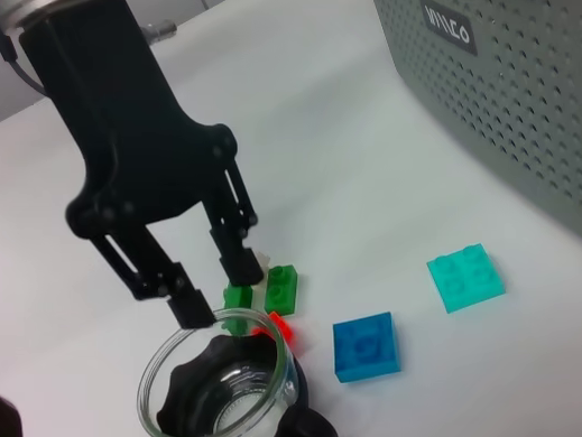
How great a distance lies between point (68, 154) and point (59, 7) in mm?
401

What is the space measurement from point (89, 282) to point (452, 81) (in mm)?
288

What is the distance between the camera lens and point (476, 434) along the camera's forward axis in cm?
30.6

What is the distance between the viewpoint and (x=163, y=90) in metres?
0.294

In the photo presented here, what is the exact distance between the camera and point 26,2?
0.878 feet

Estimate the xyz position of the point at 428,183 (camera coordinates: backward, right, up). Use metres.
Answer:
(-0.439, 0.090, 0.023)

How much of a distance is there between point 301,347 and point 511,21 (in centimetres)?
20.1

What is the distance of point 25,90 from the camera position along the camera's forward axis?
0.850 metres

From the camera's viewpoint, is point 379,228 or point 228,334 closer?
point 228,334

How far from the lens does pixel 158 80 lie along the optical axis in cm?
29.3

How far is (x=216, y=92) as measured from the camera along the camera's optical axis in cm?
63.6

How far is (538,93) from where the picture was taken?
0.309 meters

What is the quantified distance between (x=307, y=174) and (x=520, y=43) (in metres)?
0.218

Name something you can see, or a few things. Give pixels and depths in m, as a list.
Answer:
- green blocks [282,291]: 0.398 m
- teacup [224,391]: 0.364 m

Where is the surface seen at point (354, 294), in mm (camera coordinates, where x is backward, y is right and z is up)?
(-393, 37, -44)

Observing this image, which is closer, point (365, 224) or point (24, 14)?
point (24, 14)

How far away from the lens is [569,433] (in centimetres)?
29.1

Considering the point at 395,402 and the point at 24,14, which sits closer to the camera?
the point at 24,14
